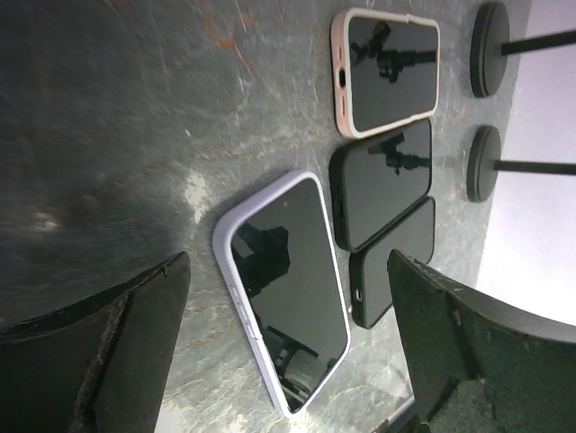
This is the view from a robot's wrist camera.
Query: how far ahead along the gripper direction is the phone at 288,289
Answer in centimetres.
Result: 1.7cm
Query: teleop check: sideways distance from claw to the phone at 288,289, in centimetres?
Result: left 0.1cm
